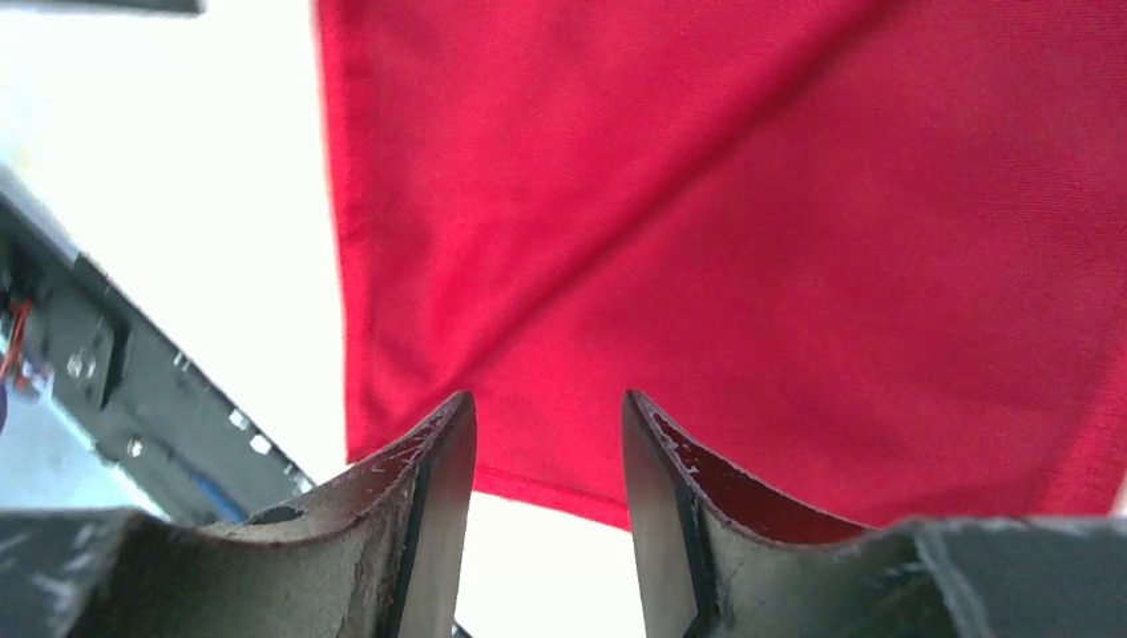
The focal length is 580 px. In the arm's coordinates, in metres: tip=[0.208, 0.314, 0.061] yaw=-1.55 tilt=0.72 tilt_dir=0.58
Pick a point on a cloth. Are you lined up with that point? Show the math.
Cloth: at (756, 209)
Going straight down, the gripper lands at: (607, 352)
Error right in the image ≈ 0.043 m
Error up in the image ≈ 0.048 m
Image right, in the arm's axes = (cos(yaw), sin(yaw)) = (cos(-1.55), sin(-1.55)) = (0.021, -1.000)
Image up, in the arm's axes = (-sin(yaw), cos(yaw)) = (1.000, 0.021)
Move = error right × image right + error up × image up = 0.043 × (0.021, -1.000) + 0.048 × (1.000, 0.021) = (0.049, -0.042) m
Target = tip + move = (0.208, 0.314) + (0.049, -0.042) = (0.257, 0.272) m
Distance to move = √(0.049² + (-0.042)²) = 0.065 m
Lined up (within 0.02 m)? 0.065 ≥ 0.02, so no
